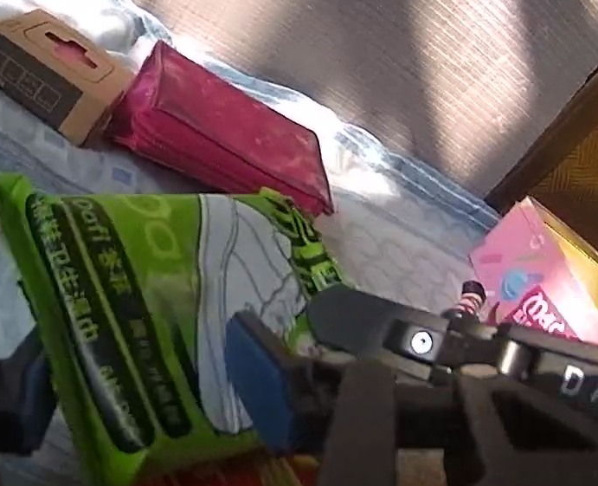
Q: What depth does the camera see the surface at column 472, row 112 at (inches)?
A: Depth: 20.9 inches.
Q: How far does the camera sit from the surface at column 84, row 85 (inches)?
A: That's 10.3 inches.
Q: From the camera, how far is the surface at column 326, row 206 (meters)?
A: 0.291 meters or so.
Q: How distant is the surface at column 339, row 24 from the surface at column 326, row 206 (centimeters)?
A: Around 21.9 centimeters.
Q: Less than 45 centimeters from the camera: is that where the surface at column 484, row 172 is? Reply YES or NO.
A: NO
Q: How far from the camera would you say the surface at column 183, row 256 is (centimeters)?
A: Maybe 17.2 centimeters.
